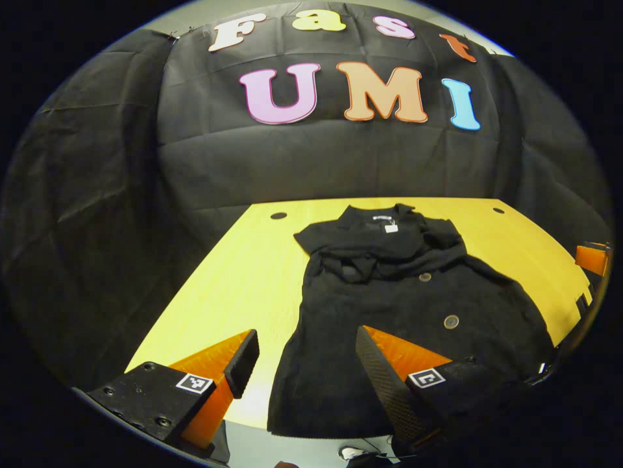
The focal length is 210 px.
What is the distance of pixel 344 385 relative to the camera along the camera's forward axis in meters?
0.170

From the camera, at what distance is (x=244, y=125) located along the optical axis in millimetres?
672

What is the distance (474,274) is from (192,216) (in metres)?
1.029

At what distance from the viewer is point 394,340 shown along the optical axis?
0.352ft

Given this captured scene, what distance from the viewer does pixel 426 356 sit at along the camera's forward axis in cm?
8.1

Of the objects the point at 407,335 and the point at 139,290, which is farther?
the point at 139,290

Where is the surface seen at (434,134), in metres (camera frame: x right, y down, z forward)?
(0.500, -0.454, 0.625)

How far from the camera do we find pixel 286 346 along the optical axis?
229 mm

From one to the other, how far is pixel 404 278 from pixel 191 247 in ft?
3.090

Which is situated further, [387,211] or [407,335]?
[387,211]

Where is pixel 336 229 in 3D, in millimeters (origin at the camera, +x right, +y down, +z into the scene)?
(61, -12, 500)

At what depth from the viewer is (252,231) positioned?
565 millimetres

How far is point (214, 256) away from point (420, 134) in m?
0.863

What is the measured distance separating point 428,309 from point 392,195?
0.650 m

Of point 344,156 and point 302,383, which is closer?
point 302,383

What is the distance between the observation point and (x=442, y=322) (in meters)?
0.222

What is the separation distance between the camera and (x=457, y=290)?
26.9 centimetres
